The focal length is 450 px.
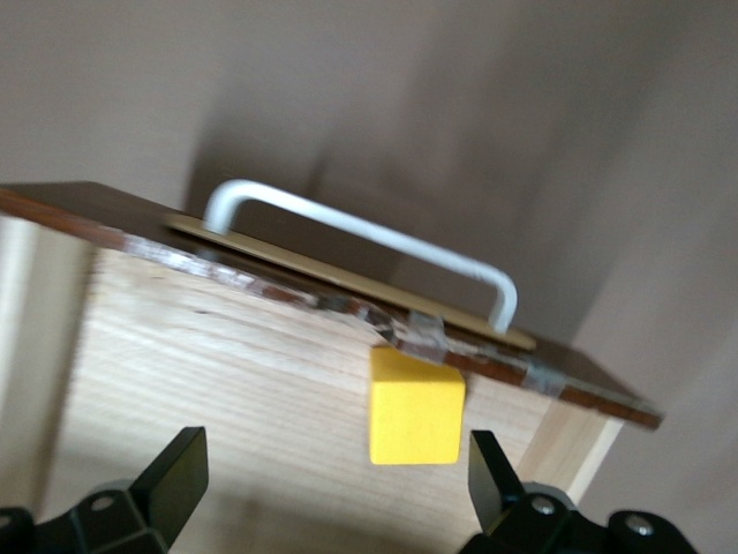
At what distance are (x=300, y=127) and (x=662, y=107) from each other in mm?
279

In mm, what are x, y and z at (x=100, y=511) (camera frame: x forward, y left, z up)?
(102, 63, -54)

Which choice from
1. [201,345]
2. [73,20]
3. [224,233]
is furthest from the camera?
[73,20]

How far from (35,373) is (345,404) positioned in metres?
0.178

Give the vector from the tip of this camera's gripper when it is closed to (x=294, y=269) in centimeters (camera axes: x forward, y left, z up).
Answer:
(5.6, 2.7, 6.4)

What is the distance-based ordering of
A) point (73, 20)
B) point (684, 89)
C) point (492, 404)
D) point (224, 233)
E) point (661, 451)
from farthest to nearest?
point (661, 451) → point (684, 89) → point (73, 20) → point (492, 404) → point (224, 233)

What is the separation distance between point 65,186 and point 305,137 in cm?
17.0

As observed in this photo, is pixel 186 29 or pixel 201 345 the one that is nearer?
pixel 201 345

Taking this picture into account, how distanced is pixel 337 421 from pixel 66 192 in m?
0.199

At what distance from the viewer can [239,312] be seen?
0.264 metres

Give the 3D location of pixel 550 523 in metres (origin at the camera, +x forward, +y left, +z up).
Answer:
(0.098, -0.040, -0.054)

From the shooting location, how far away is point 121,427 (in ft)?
0.938

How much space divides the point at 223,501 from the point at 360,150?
0.273 metres

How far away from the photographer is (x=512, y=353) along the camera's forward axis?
0.718ft

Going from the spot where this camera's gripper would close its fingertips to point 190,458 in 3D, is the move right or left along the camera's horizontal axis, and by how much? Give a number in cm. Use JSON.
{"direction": "left", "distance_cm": 4.5}

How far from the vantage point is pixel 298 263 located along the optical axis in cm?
22.2

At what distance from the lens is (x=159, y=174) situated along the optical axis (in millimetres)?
350

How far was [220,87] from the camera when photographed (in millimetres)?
331

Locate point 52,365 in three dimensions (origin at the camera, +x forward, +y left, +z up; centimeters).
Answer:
(25.9, 18.7, -5.1)

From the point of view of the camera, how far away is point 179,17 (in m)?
0.317

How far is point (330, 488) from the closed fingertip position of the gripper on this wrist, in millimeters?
167

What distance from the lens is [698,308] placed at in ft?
1.293

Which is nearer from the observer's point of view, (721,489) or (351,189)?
(351,189)

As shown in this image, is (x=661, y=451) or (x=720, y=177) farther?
(x=661, y=451)

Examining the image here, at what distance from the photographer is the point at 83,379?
27.3 centimetres

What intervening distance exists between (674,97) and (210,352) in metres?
0.383

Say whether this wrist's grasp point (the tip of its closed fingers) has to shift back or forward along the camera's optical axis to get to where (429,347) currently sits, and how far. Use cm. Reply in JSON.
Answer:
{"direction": "forward", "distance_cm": 4.0}
